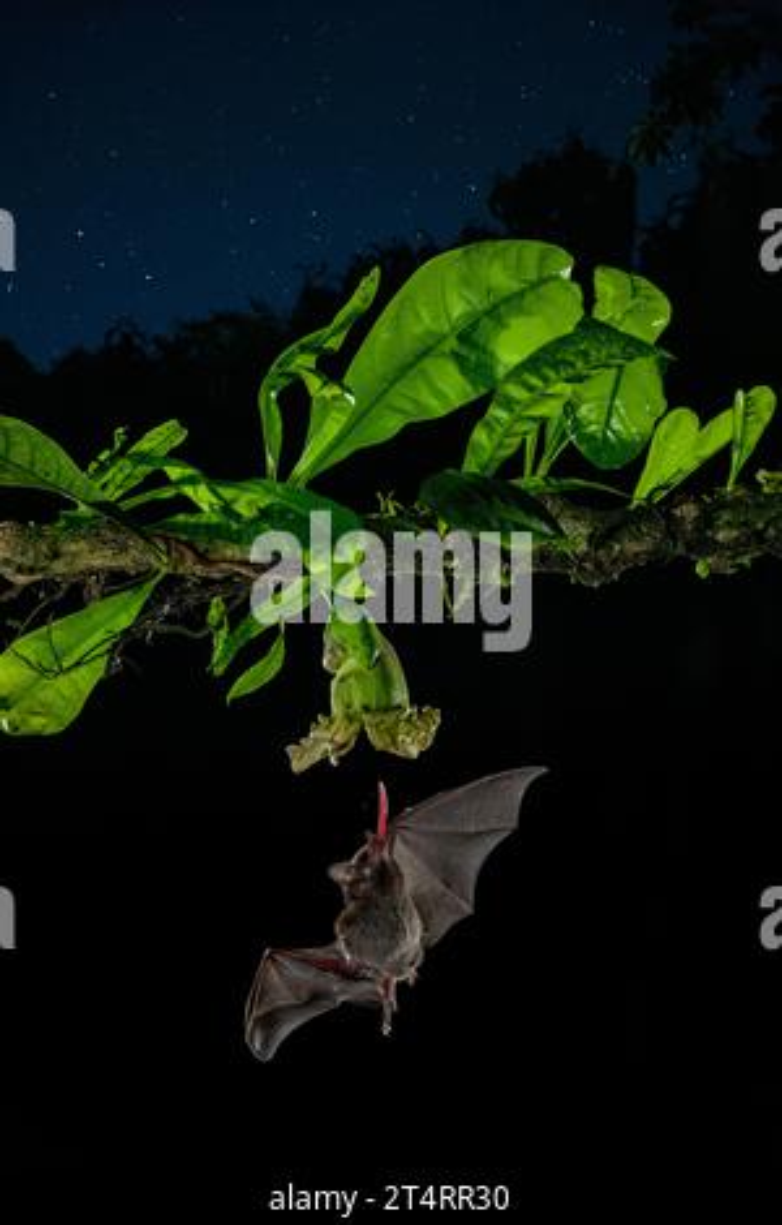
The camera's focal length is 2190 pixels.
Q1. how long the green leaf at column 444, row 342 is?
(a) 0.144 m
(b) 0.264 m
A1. (a)

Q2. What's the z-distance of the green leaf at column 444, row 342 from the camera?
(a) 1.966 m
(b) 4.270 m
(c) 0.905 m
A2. (c)

